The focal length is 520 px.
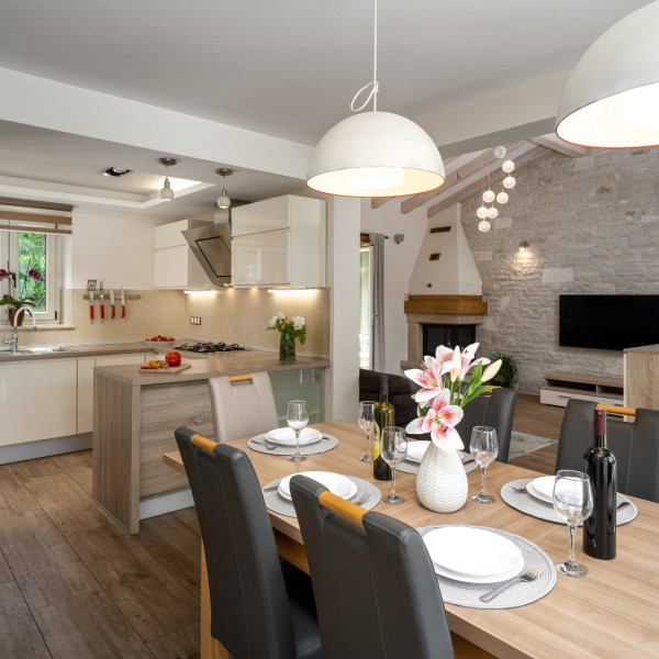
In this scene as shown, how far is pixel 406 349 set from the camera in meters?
8.34

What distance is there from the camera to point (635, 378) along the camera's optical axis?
9.56 ft

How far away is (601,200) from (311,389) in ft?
16.2

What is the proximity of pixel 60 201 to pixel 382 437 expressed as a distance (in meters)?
4.49

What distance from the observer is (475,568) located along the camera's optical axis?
3.56ft

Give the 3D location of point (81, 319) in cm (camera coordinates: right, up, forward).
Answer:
(-244, 10, 514)

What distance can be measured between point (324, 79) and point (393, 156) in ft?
5.03

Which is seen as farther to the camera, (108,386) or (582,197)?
(582,197)

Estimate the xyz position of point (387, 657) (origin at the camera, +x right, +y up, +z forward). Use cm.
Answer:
(10, -58, 93)

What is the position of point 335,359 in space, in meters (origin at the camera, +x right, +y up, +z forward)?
(0.04, -0.22, 3.88)

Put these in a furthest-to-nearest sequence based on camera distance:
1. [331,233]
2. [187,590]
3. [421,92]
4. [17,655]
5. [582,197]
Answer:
1. [582,197]
2. [331,233]
3. [421,92]
4. [187,590]
5. [17,655]

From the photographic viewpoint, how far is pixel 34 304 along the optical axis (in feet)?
15.4

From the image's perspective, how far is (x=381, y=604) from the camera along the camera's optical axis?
2.97 ft

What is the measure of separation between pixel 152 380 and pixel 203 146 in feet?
4.81

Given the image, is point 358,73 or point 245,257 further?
point 245,257

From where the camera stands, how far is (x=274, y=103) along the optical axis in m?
2.98

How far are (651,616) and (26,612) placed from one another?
2336mm

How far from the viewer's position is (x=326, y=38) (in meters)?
2.26

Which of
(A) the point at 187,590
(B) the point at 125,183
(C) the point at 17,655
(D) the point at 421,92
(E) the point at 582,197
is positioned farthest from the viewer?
(E) the point at 582,197

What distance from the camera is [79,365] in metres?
4.37

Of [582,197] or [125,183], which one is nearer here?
[125,183]

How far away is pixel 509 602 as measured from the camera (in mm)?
982

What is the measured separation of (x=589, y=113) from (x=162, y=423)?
8.79 ft
